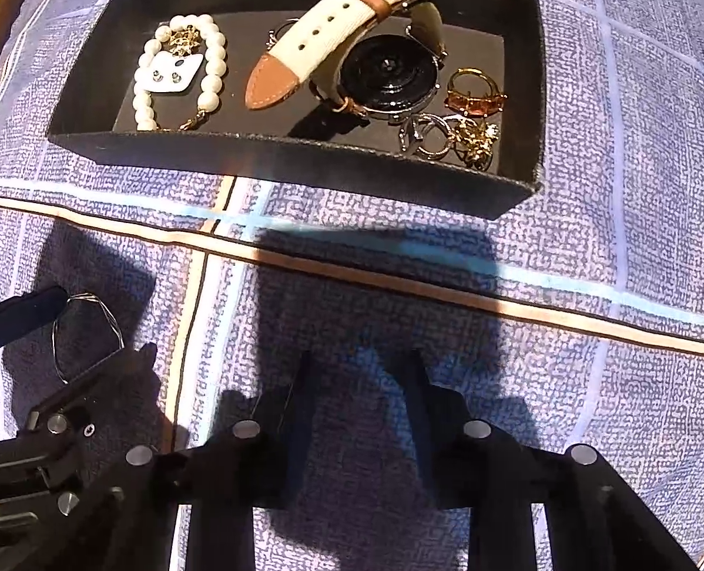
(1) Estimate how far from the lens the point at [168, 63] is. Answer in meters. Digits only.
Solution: 0.141
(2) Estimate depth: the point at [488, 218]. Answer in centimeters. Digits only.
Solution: 12.6
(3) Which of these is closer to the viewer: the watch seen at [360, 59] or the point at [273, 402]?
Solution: point at [273, 402]
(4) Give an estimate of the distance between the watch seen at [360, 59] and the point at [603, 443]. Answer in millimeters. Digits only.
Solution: 187
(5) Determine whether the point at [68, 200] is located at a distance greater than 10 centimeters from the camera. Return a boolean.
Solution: true
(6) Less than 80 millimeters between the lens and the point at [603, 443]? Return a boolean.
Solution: false
